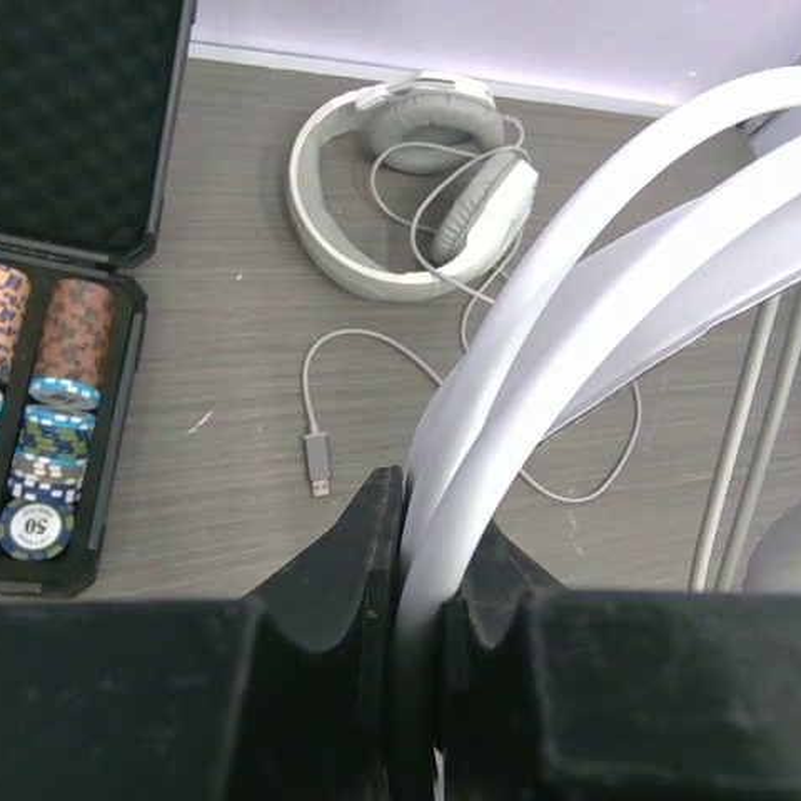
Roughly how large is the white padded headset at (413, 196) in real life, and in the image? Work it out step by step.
Actual span ≈ 17.9 cm
Edge pixels: (360, 89), (457, 284)
Span in the image = √((457 - 360)² + (284 - 89)²) = 218 px
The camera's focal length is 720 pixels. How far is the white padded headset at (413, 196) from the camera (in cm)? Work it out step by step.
Distance = focal length × actual span / span in the image = 720 × 17.9 / 218 = 59.1 cm
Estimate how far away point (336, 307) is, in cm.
59.3
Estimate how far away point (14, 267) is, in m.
0.455
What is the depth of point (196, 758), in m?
0.033
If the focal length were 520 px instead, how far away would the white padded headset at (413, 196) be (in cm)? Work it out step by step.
Distance = focal length × actual span / span in the image = 520 × 17.9 / 218 = 42.7 cm
